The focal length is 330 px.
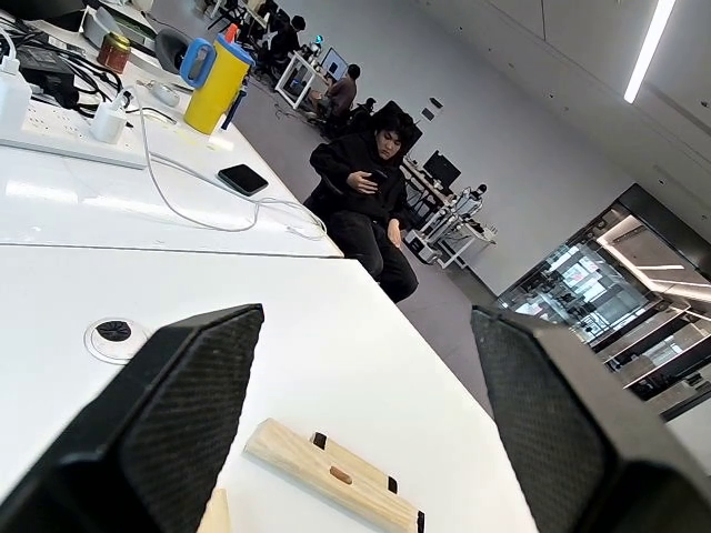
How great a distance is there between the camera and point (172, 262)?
0.464m

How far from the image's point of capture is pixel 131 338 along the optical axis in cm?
34.7

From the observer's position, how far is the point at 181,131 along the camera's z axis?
764mm

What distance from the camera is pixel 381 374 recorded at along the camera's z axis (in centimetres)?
59.9

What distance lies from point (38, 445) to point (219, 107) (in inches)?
31.32

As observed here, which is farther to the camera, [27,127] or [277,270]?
[277,270]

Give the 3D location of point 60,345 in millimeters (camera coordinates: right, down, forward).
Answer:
(-271, 49, 301)

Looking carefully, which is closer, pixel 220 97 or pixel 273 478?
pixel 273 478

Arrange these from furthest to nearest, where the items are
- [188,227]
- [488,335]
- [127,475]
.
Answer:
[188,227]
[488,335]
[127,475]

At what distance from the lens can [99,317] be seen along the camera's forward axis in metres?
0.343

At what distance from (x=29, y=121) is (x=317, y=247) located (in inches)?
19.98

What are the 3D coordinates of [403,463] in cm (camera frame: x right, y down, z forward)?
(5.8, 24.5, 47.9)

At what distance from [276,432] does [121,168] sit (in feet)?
1.602

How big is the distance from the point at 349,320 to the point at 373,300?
15.9 centimetres

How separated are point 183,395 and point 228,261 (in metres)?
0.519

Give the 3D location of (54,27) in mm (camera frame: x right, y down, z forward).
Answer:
(-666, -573, 706)

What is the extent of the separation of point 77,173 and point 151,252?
160mm

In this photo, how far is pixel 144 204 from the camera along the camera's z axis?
51.2 cm

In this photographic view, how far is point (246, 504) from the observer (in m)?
0.295

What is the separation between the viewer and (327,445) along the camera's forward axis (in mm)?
392

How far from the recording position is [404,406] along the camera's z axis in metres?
0.578

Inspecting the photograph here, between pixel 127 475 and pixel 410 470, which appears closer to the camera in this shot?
pixel 127 475

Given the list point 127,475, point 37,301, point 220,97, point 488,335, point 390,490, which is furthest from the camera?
point 220,97
